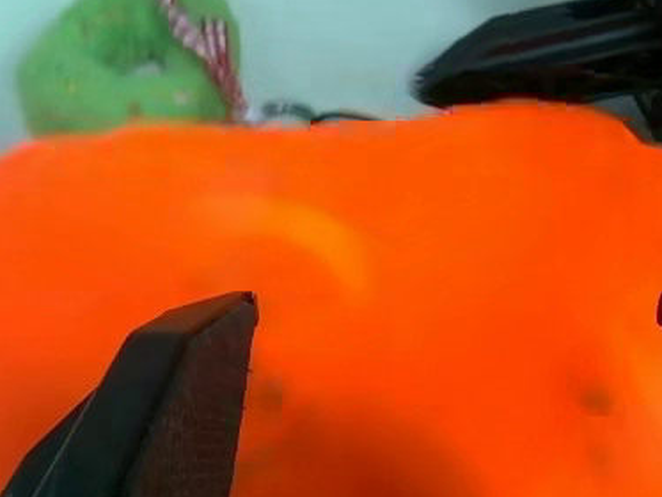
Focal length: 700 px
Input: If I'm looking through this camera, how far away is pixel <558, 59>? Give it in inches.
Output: 8.1
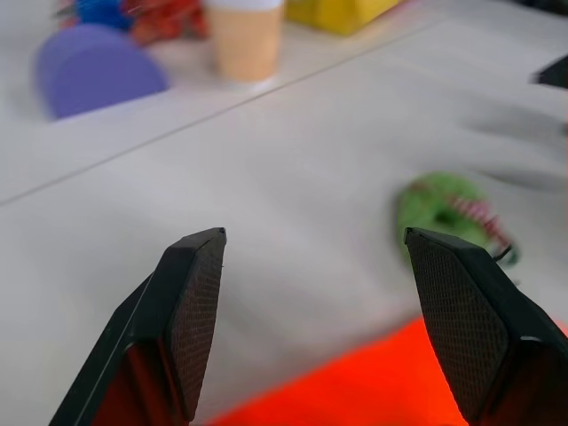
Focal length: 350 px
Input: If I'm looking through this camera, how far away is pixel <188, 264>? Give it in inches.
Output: 2.9
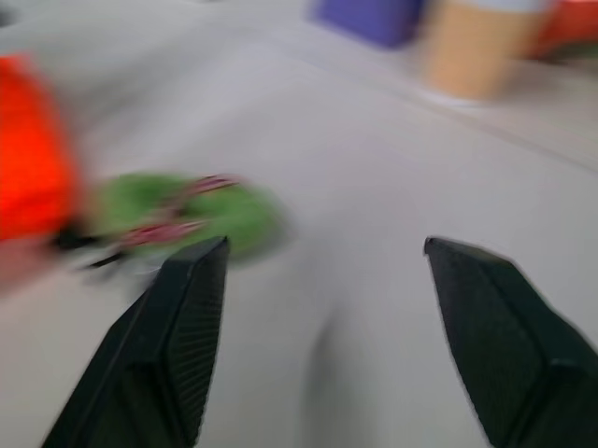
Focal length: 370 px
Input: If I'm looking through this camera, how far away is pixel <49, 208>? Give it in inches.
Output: 7.2
